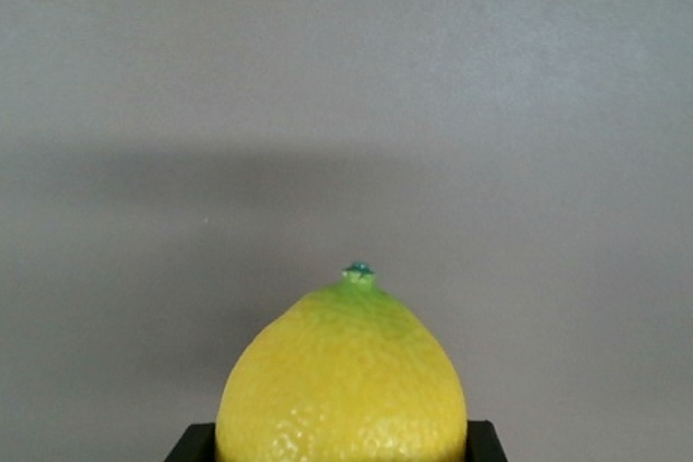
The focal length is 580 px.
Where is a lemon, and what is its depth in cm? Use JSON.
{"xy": [340, 423], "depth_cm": 12.1}
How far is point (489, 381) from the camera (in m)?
0.33
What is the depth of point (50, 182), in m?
0.31
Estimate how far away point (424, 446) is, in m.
0.12
